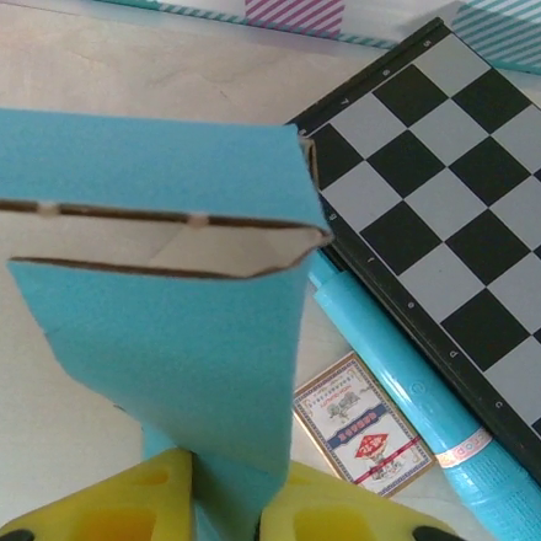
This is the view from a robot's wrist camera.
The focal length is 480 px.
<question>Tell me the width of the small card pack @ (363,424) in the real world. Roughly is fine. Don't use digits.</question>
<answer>Six centimetres</answer>
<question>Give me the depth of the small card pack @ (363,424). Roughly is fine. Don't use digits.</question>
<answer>Thirty-two centimetres</answer>
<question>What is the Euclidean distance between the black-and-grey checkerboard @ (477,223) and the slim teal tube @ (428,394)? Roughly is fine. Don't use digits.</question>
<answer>Twelve centimetres</answer>
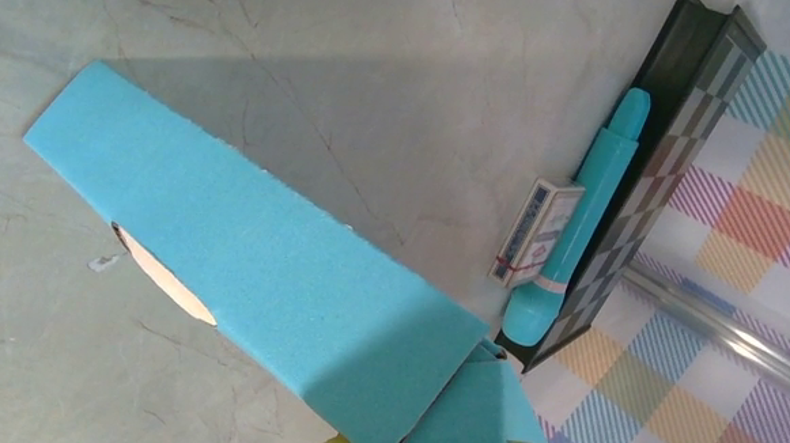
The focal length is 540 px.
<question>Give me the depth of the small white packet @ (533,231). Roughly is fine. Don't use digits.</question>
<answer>Forty centimetres</answer>
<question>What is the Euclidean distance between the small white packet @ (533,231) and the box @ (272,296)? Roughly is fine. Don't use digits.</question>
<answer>Thirty-three centimetres</answer>
